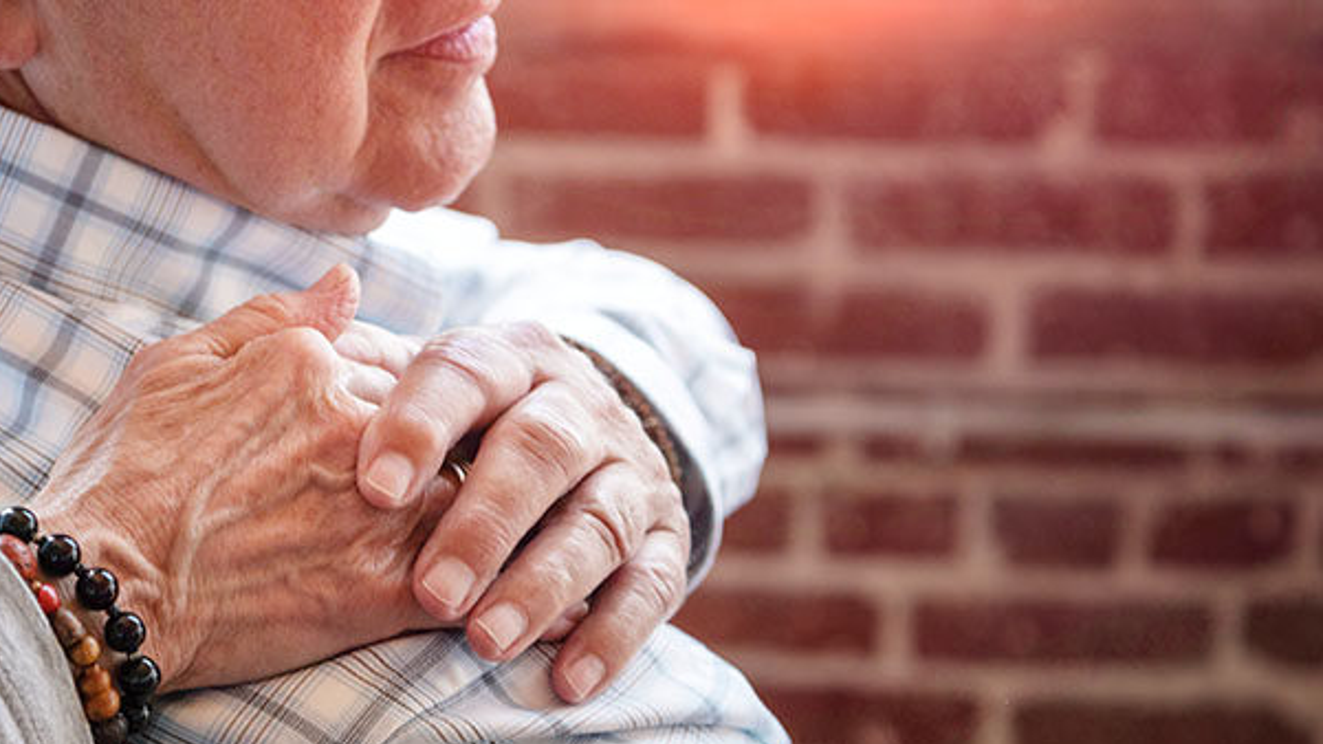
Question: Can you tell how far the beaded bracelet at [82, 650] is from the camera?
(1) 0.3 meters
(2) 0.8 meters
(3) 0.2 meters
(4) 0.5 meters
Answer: (2)

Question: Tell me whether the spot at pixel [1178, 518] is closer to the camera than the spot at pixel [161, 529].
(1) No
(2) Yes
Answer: (1)

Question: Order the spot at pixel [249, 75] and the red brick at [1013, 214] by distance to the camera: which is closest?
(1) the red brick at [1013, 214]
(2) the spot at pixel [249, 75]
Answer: (2)

